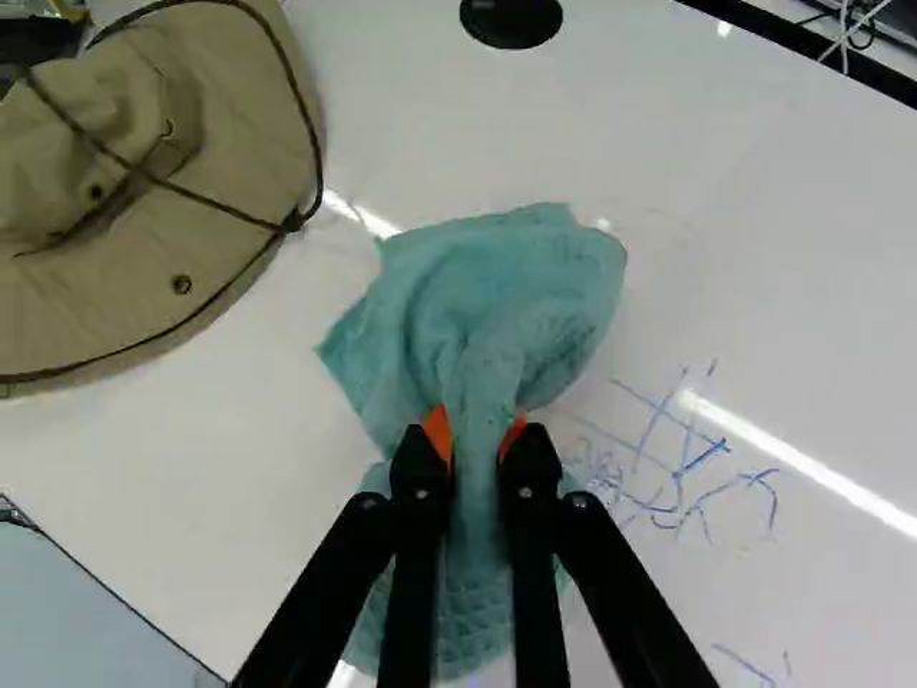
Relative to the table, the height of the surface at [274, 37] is 3 cm.
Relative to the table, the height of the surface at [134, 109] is 5 cm.
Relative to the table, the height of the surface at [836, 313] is 0 cm.
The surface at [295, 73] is 2 cm above the table.
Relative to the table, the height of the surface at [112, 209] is 3 cm.
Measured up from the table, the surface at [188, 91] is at 4 cm.
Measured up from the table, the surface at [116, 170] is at 5 cm.
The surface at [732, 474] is 0 cm above the table.
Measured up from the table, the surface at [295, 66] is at 2 cm.
